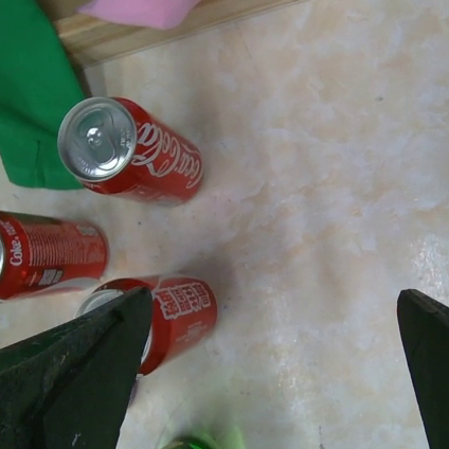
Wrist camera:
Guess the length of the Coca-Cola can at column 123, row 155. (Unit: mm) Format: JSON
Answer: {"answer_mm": 113}
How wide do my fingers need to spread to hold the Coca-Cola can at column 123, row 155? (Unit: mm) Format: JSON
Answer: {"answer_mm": 60}
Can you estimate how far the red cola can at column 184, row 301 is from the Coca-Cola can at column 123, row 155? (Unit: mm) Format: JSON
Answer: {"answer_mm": 107}
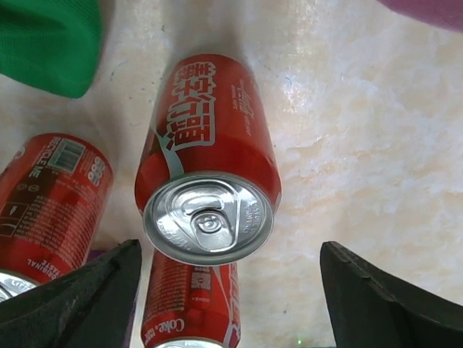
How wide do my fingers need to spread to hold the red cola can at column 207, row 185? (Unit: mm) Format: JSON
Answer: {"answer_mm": 60}
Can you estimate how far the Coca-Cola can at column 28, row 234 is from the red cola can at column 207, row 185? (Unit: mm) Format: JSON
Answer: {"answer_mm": 102}
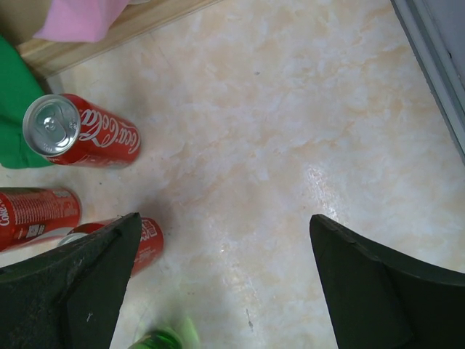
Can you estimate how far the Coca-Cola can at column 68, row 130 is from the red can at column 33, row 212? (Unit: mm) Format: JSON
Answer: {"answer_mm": 103}
